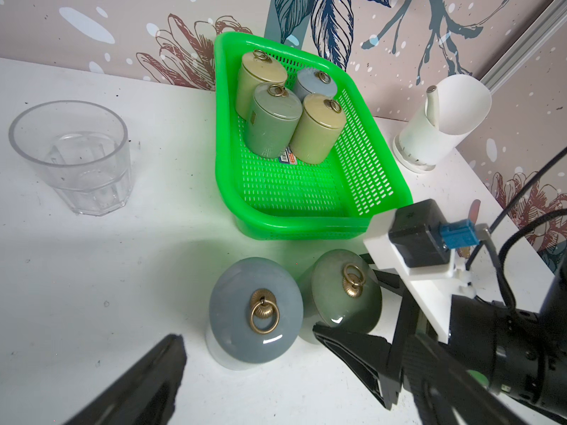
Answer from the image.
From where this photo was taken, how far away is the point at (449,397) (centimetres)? 6.9 cm
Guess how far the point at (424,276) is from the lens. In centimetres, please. 14.9 cm
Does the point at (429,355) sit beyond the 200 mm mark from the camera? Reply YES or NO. NO
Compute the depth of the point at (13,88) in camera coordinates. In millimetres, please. 339 mm
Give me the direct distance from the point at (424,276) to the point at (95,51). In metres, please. 0.562 m
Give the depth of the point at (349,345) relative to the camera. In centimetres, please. 19.1 cm
